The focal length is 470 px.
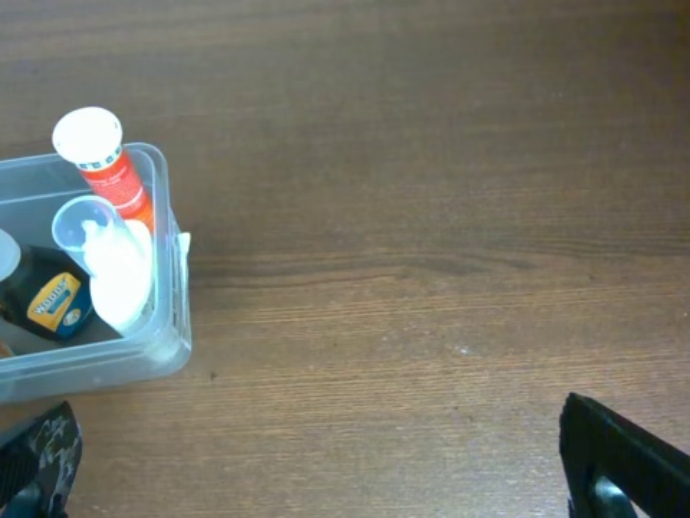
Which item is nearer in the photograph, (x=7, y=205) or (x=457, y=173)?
(x=7, y=205)

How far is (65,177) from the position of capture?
29.0 centimetres

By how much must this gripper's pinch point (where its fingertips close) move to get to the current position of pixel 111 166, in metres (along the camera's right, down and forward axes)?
(-0.117, -0.085, 0.147)

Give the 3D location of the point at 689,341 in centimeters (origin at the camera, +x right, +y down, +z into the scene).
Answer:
(24.3, 5.9, 35.3)

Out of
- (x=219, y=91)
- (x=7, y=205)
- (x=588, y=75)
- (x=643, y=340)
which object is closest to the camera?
(x=7, y=205)

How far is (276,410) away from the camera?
1.023 ft

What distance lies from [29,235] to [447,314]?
32.2 cm

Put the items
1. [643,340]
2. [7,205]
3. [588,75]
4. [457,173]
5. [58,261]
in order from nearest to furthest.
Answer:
[58,261]
[7,205]
[643,340]
[457,173]
[588,75]

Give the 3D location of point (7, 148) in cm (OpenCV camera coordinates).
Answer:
(-30.8, -10.1, 39.5)

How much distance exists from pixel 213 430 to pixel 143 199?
158 mm

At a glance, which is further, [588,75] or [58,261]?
[588,75]

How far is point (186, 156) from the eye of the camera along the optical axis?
0.40 meters

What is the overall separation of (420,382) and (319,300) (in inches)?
3.60

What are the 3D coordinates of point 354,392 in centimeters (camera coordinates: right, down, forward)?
(0.6, 9.1, 32.1)

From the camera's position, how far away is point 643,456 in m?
0.07

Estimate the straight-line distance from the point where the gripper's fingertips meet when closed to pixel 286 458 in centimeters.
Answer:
22.7

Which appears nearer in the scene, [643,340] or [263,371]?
[263,371]

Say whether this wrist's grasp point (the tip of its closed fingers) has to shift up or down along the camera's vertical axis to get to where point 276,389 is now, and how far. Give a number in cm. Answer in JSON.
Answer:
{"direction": "down", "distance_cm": 5.5}

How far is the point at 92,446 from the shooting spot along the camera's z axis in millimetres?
292

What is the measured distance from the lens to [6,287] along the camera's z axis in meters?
0.24

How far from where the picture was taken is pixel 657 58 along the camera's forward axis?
484 millimetres

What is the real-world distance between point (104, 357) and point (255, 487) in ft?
0.41

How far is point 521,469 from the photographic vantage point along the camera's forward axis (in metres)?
0.31

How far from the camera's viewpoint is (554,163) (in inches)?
16.48

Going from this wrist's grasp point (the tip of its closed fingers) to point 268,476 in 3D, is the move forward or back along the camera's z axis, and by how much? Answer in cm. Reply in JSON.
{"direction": "forward", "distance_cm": 19.9}

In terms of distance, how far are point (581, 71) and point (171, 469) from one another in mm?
498

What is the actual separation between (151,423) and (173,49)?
1.196 ft
